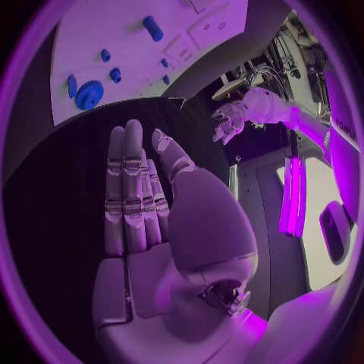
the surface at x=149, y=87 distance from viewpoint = 0.270 metres
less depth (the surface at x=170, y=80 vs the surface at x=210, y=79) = the surface at x=170, y=80
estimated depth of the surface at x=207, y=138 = 1.702 metres
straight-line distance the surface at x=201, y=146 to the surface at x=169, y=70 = 1.214 metres
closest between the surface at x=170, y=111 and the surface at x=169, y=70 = the surface at x=169, y=70
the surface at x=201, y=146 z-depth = 1.405 metres
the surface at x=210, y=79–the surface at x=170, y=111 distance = 0.575 metres
